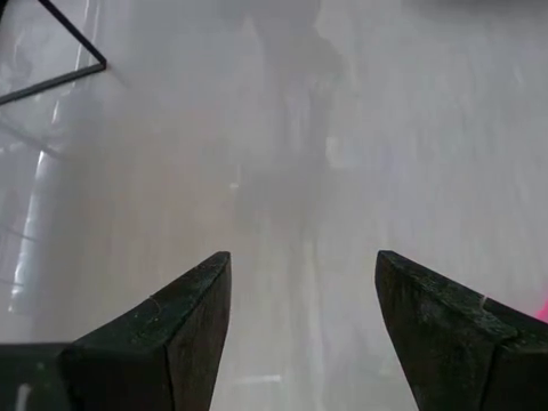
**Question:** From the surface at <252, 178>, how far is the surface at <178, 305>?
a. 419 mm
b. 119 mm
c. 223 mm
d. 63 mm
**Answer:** c. 223 mm

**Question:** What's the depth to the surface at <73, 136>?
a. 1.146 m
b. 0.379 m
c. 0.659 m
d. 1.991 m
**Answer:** b. 0.379 m

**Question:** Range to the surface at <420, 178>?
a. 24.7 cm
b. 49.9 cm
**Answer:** a. 24.7 cm

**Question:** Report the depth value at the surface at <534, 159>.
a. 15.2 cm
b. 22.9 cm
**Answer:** b. 22.9 cm

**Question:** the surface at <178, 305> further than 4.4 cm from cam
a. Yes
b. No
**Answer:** a. Yes

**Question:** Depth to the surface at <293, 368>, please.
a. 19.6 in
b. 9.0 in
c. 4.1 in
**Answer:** b. 9.0 in

